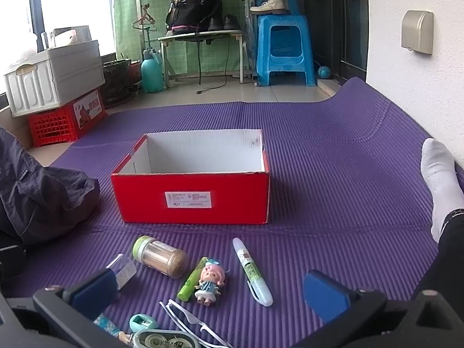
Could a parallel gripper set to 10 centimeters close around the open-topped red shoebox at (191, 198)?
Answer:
No.
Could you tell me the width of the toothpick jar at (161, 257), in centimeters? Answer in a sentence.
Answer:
To fit around the toothpick jar at (161, 257), the fingers should spread 4.2 centimeters.
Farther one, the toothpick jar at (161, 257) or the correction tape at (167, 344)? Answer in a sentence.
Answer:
Comparing the toothpick jar at (161, 257) with the correction tape at (167, 344), the object at greater depth is the toothpick jar.
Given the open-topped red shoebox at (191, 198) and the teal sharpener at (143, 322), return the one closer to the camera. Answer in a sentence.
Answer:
Comparing how far the open-topped red shoebox at (191, 198) and the teal sharpener at (143, 322) are from the camera, the nearer is the teal sharpener.
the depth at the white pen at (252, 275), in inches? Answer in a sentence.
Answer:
The distance from the camera to the white pen at (252, 275) is 16.1 inches.
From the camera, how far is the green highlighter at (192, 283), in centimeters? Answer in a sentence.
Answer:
The green highlighter at (192, 283) lies at roughly 40.9 centimeters from the camera.
